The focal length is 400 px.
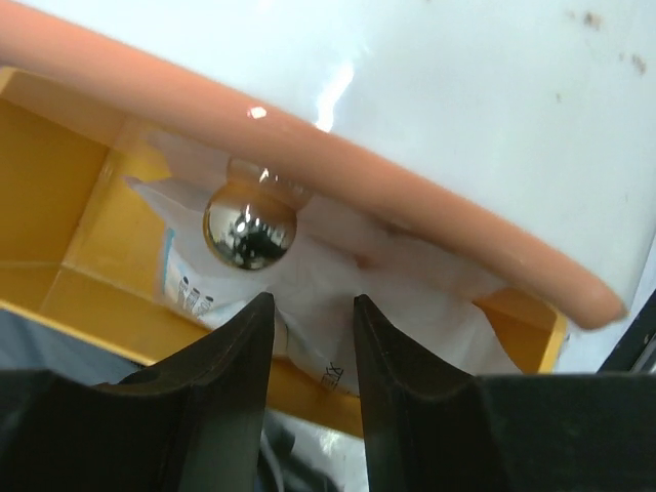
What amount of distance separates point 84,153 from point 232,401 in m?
0.17

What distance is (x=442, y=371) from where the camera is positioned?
76 millimetres

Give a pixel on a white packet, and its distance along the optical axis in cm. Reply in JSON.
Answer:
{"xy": [409, 309], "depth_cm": 14.3}

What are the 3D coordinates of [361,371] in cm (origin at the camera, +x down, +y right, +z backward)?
(3.3, 0.8, -10.8)

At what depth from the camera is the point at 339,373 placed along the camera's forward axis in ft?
0.49

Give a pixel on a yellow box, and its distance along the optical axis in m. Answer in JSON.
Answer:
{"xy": [62, 205], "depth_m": 0.199}

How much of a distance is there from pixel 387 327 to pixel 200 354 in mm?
47

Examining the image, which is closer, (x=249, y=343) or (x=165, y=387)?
(x=165, y=387)

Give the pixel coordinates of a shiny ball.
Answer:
[250, 228]

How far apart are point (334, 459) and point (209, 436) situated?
26.1 centimetres

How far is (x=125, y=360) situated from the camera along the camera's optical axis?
253mm

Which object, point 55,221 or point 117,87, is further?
point 55,221

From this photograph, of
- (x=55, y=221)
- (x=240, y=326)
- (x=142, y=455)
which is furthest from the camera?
(x=55, y=221)

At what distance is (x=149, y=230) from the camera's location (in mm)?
218

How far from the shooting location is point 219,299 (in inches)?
5.39

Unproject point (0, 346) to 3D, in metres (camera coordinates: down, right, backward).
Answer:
(0.064, -0.221, -0.266)

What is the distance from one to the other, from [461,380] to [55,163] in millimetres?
200

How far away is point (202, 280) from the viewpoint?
135 millimetres

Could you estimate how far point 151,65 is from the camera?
64 mm

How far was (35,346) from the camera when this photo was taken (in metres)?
0.26
